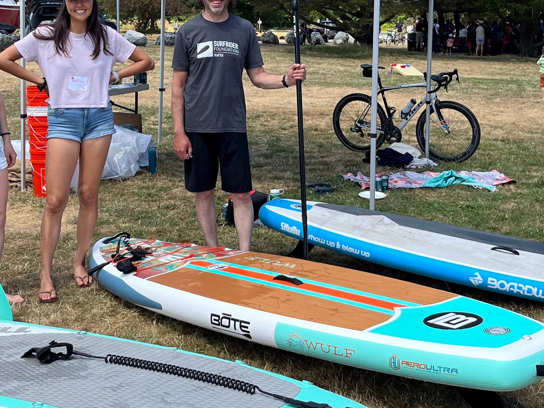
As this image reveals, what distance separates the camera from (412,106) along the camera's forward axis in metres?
9.32

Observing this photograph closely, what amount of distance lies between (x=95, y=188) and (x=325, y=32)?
36525 mm

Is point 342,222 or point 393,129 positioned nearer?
point 342,222

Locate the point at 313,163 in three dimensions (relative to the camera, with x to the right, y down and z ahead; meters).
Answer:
(0.47, -0.48, 9.16)

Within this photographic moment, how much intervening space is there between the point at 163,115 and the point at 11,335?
27.9 feet

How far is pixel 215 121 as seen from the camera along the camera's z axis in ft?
16.4

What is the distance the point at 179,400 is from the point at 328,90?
1443cm

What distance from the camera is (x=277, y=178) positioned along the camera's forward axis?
8.20 m

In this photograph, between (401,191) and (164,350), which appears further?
(401,191)

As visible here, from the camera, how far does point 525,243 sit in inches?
212

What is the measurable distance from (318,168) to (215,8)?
168 inches

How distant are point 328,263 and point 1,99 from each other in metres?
2.36

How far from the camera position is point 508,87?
18.5m

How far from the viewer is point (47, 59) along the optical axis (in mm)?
4591

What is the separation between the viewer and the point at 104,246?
517cm

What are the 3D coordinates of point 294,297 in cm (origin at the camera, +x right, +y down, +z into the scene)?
(12, 48, 424)

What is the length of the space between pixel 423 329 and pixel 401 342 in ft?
0.54

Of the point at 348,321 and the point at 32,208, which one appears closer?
the point at 348,321

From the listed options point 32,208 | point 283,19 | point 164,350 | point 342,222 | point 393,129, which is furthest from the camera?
point 283,19

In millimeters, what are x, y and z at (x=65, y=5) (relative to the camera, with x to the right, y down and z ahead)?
(-1225, -1175, 4659)

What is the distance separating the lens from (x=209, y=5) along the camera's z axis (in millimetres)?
4793

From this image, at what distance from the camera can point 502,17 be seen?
106 feet

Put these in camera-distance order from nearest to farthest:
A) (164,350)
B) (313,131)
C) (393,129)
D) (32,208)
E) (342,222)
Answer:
(164,350)
(342,222)
(32,208)
(393,129)
(313,131)
